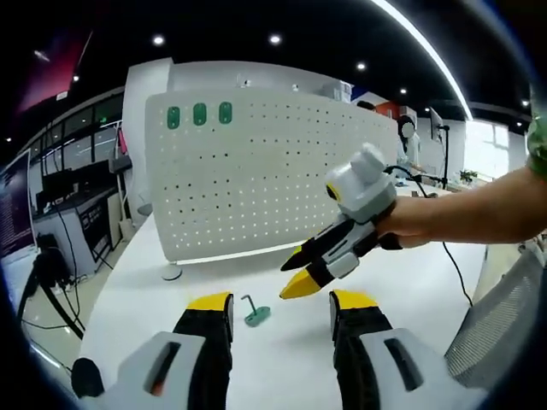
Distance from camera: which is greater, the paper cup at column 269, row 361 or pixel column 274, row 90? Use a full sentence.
I can't spot any paper cup.

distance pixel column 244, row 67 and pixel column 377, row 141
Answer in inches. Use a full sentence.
The Euclidean distance from pixel column 244, row 67 to pixel column 377, row 141 measures 111.6 in.

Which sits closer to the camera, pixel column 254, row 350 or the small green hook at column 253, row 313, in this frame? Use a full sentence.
Depth-wise, of pixel column 254, row 350 and the small green hook at column 253, row 313, the nearer is pixel column 254, row 350.

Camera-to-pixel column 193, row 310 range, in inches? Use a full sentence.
The camera sees pixel column 193, row 310 at a depth of 3.0 in.

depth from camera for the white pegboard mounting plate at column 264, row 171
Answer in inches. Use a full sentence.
The picture puts the white pegboard mounting plate at column 264, row 171 at a depth of 14.5 in.

